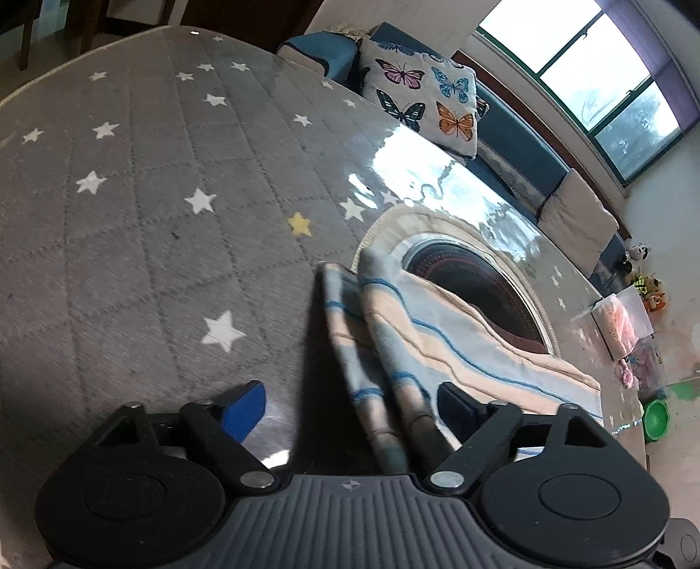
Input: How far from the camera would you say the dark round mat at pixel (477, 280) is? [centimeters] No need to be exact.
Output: I'd say 33 cm.
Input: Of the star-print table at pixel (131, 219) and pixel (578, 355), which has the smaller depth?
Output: The star-print table at pixel (131, 219) sits closer.
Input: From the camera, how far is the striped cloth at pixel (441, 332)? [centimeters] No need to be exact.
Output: 23 cm from the camera.
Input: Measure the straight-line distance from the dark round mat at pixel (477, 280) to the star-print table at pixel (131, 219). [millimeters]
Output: roughly 322 mm
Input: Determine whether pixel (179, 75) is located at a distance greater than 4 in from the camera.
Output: yep
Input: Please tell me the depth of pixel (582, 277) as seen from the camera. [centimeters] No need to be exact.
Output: Depth: 59 cm.
